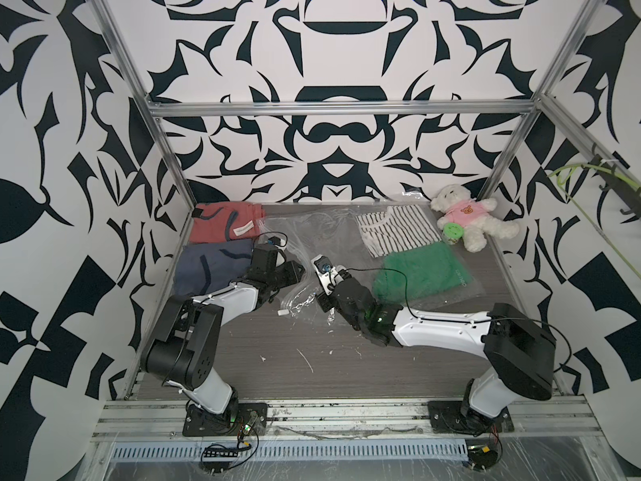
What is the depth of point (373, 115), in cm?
98.3
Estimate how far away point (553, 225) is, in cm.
87.8
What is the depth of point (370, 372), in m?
0.831
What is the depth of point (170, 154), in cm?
105.4
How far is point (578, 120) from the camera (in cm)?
80.0
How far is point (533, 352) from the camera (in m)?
0.473
